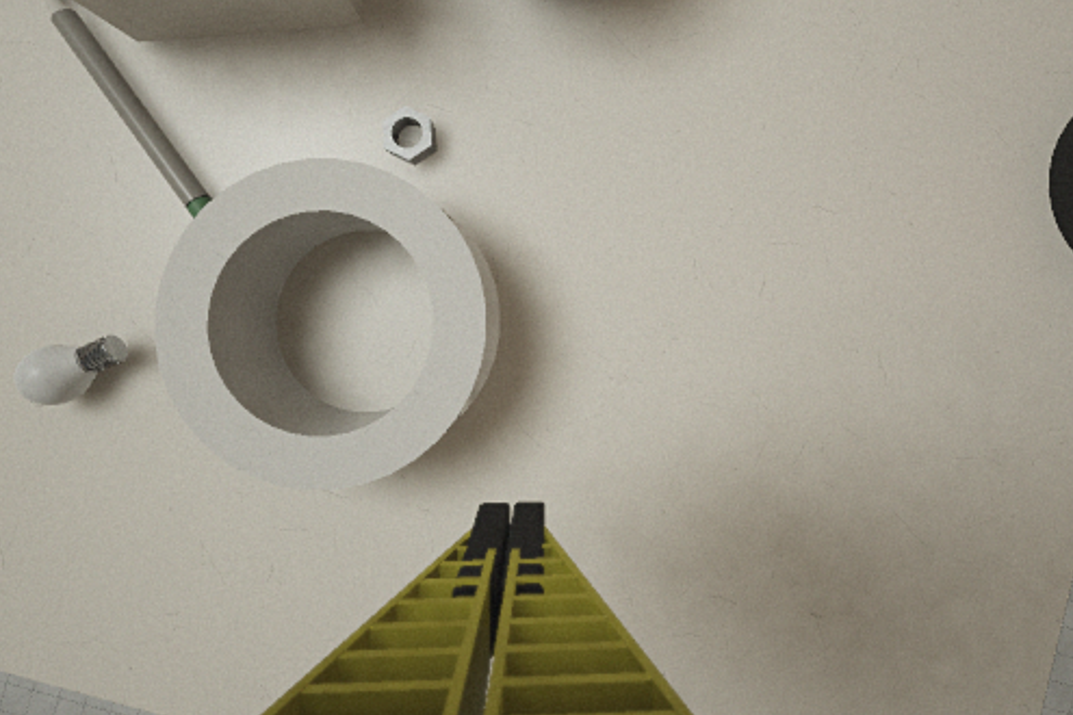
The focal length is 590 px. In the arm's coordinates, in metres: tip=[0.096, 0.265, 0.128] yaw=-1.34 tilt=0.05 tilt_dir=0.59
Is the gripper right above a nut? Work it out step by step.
Nut: at (402, 122)
Spot straight below the gripper: (532, 435)
Gap right in the image ~ -0.051 m
Gap up in the image ~ 0.130 m
Image right, in the arm's axes = (cos(yaw), sin(yaw)) = (cos(-1.34), sin(-1.34)) = (0.229, -0.973)
Image up, in the arm's axes = (-sin(yaw), cos(yaw)) = (0.973, 0.229)
Move = gap right * image right + gap up * image up = -0.051 * (0.229, -0.973) + 0.130 * (0.973, 0.229) = (0.115, 0.079) m
Goal = tip + move = (0.096, 0.265) + (0.115, 0.079) = (0.211, 0.344) m
Length of the move = sqrt(0.115**2 + 0.079**2) = 0.140 m
Lined up (within 0.02 m)? 0.140 >= 0.02, so no
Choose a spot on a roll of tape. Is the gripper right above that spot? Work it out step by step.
Roll of tape: at (239, 332)
Spot straight below the gripper: (532, 435)
Gap right in the image ~ -0.106 m
Gap up in the image ~ 0.047 m
Image right, in the arm's axes = (cos(yaw), sin(yaw)) = (cos(-1.34), sin(-1.34)) = (0.229, -0.973)
Image up, in the arm's axes = (-sin(yaw), cos(yaw)) = (0.973, 0.229)
Move = gap right * image right + gap up * image up = -0.106 * (0.229, -0.973) + 0.047 * (0.973, 0.229) = (0.021, 0.114) m
Goal = tip + move = (0.096, 0.265) + (0.021, 0.114) = (0.117, 0.379) m
Length of the move = sqrt(0.021**2 + 0.114**2) = 0.116 m
Lined up (within 0.02 m)? 0.116 >= 0.02, so no
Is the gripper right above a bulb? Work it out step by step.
Bulb: at (66, 369)
Spot straight below the gripper: (532, 435)
Gap right in the image ~ -0.178 m
Gap up in the image ~ 0.034 m
Image right, in the arm's axes = (cos(yaw), sin(yaw)) = (cos(-1.34), sin(-1.34)) = (0.229, -0.973)
Image up, in the arm's axes = (-sin(yaw), cos(yaw)) = (0.973, 0.229)
Move = gap right * image right + gap up * image up = -0.178 * (0.229, -0.973) + 0.034 * (0.973, 0.229) = (-0.008, 0.181) m
Goal = tip + move = (0.096, 0.265) + (-0.008, 0.181) = (0.088, 0.446) m
Length of the move = sqrt((-0.008)**2 + 0.181**2) = 0.181 m
Lined up (within 0.02 m)? 0.181 >= 0.02, so no
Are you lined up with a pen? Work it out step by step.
Pen: at (124, 102)
Spot straight below the gripper: (532, 435)
Gap right in the image ~ -0.162 m
Gap up in the image ~ 0.140 m
Image right, in the arm's axes = (cos(yaw), sin(yaw)) = (cos(-1.34), sin(-1.34)) = (0.229, -0.973)
Image up, in the arm's axes = (-sin(yaw), cos(yaw)) = (0.973, 0.229)
Move = gap right * image right + gap up * image up = -0.162 * (0.229, -0.973) + 0.140 * (0.973, 0.229) = (0.099, 0.190) m
Goal = tip + move = (0.096, 0.265) + (0.099, 0.190) = (0.195, 0.455) m
Length of the move = sqrt(0.099**2 + 0.190**2) = 0.214 m
Lined up (within 0.02 m)? 0.214 >= 0.02, so no
